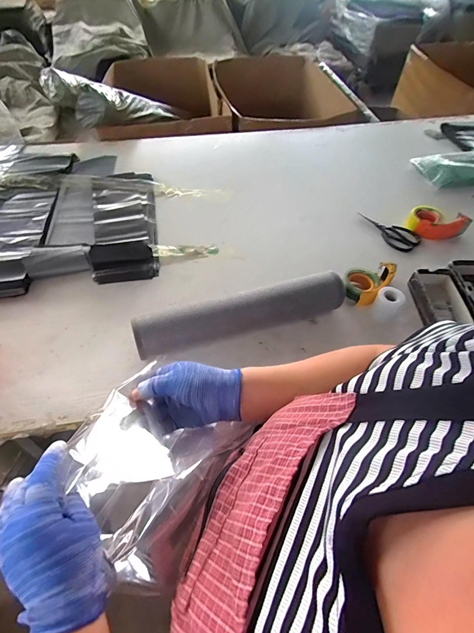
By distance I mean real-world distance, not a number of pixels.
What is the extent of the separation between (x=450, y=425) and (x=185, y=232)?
3.405ft

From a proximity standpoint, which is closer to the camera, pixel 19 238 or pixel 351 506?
pixel 351 506

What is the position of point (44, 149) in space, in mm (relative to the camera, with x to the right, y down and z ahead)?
(-780, -674, 1325)

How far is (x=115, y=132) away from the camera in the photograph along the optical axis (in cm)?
149.6

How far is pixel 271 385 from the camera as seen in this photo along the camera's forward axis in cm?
41.9

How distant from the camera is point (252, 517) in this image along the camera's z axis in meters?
0.261

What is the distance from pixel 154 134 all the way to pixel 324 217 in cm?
94.8

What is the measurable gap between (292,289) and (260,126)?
1.204m

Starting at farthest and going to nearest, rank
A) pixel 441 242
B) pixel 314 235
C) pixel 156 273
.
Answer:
pixel 314 235 → pixel 441 242 → pixel 156 273

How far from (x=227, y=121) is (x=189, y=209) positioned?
805 mm

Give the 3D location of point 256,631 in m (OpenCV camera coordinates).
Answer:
(0.012, 0.197, 0.207)

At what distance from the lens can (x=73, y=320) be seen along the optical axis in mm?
823

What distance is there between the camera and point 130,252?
94.9 centimetres

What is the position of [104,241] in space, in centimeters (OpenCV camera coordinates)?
(-41.0, -23.1, 101.0)

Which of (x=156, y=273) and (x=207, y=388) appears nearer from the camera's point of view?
(x=207, y=388)

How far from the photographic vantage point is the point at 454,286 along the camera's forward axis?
2.851ft

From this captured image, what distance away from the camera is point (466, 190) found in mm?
1174

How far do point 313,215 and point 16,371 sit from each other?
106.9cm

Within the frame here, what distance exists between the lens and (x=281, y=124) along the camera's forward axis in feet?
5.184

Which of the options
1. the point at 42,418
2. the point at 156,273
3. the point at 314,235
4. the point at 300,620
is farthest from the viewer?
the point at 314,235

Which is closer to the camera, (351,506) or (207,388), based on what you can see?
(351,506)

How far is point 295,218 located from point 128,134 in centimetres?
90.9

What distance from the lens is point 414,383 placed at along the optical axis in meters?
0.250
